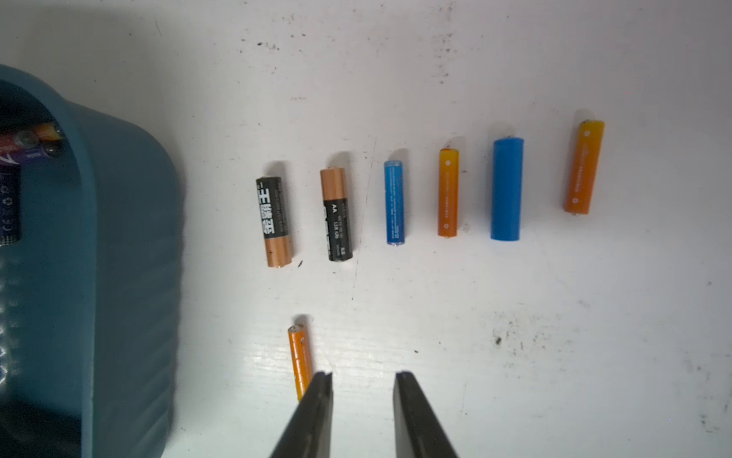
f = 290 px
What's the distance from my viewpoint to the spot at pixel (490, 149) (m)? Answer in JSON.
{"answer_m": 0.158}
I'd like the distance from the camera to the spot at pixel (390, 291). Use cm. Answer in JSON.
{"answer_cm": 17.2}
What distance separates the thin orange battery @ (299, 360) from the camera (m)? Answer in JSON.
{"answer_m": 0.175}
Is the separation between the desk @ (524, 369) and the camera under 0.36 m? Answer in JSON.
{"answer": true}
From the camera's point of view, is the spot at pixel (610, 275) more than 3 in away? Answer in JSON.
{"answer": true}
